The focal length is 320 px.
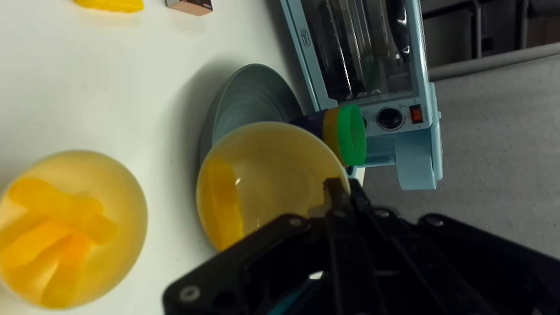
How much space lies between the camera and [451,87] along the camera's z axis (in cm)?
167.1

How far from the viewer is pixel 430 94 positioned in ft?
1.62

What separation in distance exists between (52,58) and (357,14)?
1.294 ft

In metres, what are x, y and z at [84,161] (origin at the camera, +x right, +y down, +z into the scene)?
(-0.111, 0.001, 0.181)

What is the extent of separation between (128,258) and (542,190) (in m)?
1.46

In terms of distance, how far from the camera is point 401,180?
561mm

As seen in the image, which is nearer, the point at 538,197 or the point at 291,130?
the point at 291,130

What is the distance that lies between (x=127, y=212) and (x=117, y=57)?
121 mm

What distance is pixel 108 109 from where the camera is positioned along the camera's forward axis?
0.765 ft

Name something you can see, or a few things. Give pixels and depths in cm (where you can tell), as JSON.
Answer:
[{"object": "held bowl", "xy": [284, 175], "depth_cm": 17.6}, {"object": "cups", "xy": [354, 135]}, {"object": "table bowl", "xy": [125, 188], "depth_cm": 20.4}]

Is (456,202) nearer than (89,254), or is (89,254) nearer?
(89,254)

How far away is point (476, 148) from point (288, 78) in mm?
1212

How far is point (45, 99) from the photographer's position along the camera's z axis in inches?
7.75

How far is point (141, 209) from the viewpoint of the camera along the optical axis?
210 millimetres

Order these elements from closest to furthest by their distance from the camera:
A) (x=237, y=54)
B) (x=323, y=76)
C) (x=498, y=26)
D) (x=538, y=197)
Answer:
1. (x=237, y=54)
2. (x=323, y=76)
3. (x=538, y=197)
4. (x=498, y=26)

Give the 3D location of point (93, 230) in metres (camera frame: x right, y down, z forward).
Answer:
(-0.114, 0.044, 0.195)

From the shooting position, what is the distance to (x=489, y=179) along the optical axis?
4.244 feet

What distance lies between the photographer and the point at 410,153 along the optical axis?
1.767 feet
